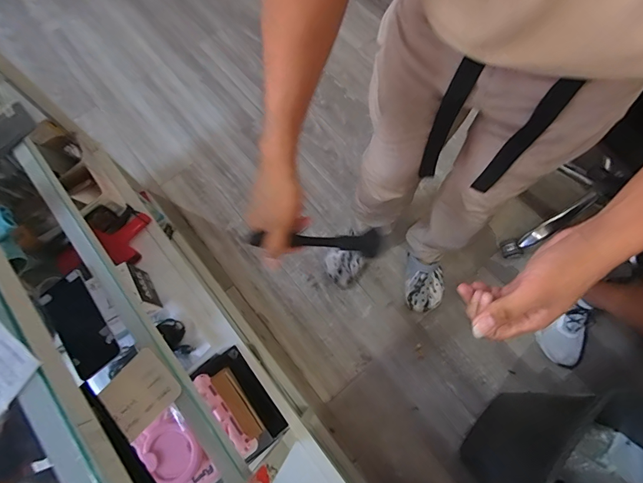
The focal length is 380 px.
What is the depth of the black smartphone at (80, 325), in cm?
56.5
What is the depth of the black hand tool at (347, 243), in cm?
52.1
